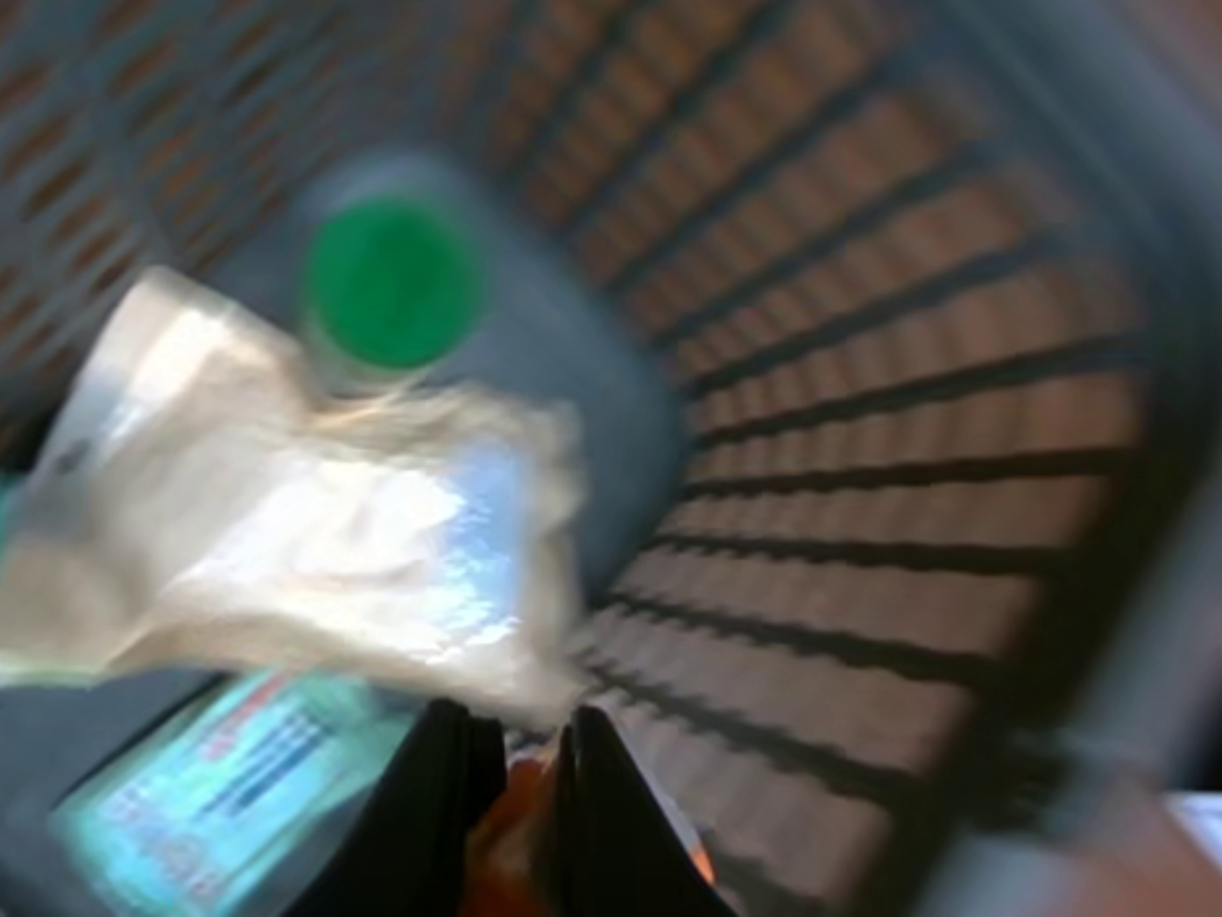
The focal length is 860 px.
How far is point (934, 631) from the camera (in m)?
0.227
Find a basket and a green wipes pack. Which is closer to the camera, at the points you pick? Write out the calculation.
Basket: pixel (829, 185), depth ≈ 29.5 cm
Green wipes pack: pixel (190, 815), depth ≈ 33.3 cm
Compare the depths: 29.5 < 33.3
Answer: basket
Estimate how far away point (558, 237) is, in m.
0.416
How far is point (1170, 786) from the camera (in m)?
0.522
